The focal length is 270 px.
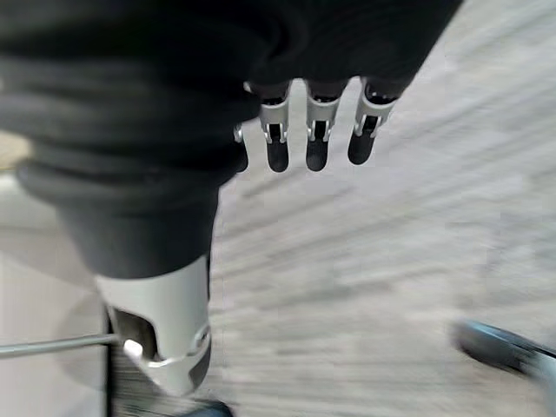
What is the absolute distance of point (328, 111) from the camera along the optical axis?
13.7 centimetres

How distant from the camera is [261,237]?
776mm

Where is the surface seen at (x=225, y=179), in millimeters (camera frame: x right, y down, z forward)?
(-11, -11, 69)

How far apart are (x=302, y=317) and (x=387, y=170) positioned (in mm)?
390

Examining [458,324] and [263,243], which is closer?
[458,324]

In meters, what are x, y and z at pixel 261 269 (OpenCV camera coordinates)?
(-0.015, 0.135, 0.758)

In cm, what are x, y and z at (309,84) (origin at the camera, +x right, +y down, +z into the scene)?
(1.5, -4.9, 9.8)

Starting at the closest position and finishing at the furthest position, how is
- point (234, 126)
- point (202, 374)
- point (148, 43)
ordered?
1. point (148, 43)
2. point (234, 126)
3. point (202, 374)

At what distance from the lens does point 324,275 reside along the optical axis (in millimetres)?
641

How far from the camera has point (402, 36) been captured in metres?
0.06

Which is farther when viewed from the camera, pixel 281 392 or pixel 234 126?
pixel 281 392

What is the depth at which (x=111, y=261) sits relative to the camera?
2.40 inches

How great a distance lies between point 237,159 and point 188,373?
74 mm

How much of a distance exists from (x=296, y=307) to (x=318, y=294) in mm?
68

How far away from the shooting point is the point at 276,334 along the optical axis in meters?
0.70

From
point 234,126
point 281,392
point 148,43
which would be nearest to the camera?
point 148,43

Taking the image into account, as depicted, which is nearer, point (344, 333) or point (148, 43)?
point (148, 43)

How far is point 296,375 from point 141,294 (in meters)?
0.69

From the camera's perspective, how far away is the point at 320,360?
0.62 metres

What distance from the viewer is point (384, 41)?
0.209 ft

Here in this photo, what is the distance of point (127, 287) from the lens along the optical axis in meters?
0.07

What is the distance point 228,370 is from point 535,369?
2.187 feet
